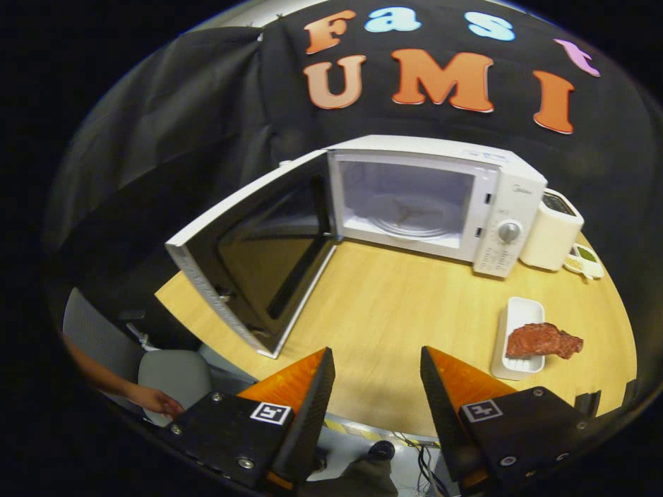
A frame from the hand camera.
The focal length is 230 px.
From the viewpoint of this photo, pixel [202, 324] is sixteen inches away.
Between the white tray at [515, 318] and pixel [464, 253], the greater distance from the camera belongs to pixel [464, 253].
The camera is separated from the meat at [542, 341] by seven inches.
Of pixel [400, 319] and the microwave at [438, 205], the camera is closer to pixel [400, 319].
